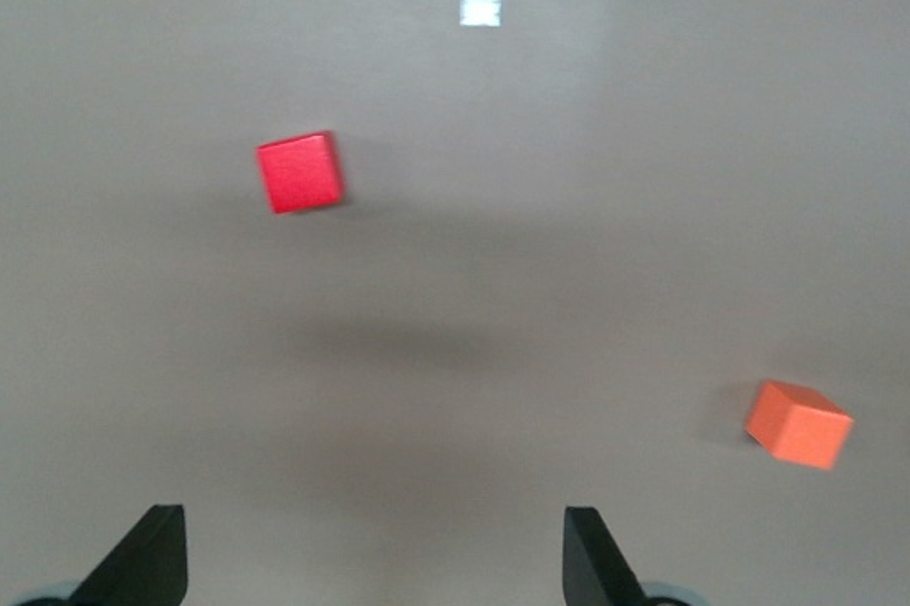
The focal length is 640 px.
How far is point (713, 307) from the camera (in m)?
0.53
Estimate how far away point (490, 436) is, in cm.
56.2
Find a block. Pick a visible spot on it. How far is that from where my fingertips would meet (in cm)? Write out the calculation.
Where the fingertips would meet: pixel (376, 521), depth ~ 16.4 cm
Block: pixel (799, 428), depth ~ 50.7 cm
Forward = object depth - fingertip depth = 50.7 - 16.4 = 34.3 cm
Right of the fingertips ~ 31.6 cm
Down from the fingertips ~ 5.7 cm
Total distance = sqrt(forward**2 + right**2 + down**2) = sqrt(34.3**2 + 31.6**2 + 5.7**2) = 47.0 cm
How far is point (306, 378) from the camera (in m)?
0.55
